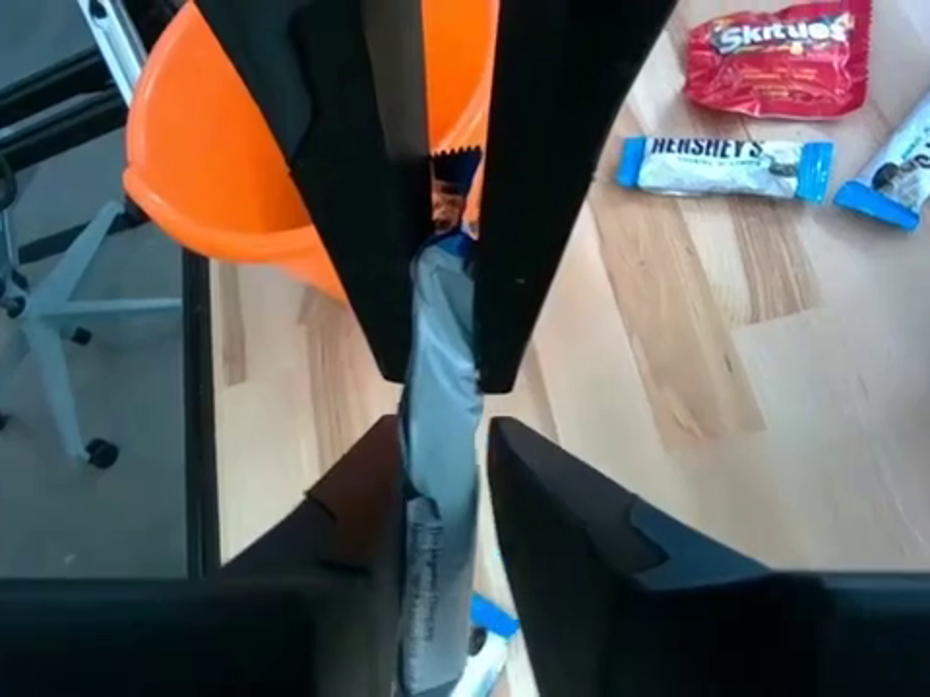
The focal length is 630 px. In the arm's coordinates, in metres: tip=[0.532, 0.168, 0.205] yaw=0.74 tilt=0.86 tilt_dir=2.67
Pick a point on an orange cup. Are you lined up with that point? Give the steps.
Orange cup: at (206, 177)
Going straight down, the gripper lands at: (464, 451)
Gap right in the image ~ -0.141 m
Gap up in the image ~ 0.163 m
Image right, in the arm's axes = (cos(yaw), sin(yaw)) = (cos(0.74), sin(0.74)) = (0.738, 0.674)
Image up, in the arm's axes = (-sin(yaw), cos(yaw)) = (-0.674, 0.738)
Move = gap right * image right + gap up * image up = -0.141 * (0.738, 0.674) + 0.163 * (-0.674, 0.738) = (-0.214, 0.025) m
Target = tip + move = (0.532, 0.168) + (-0.214, 0.025) = (0.318, 0.193) m
Distance to move = sqrt((-0.214)**2 + 0.025**2) = 0.215 m
Lined up (within 0.02 m)? 0.215 >= 0.02, so no
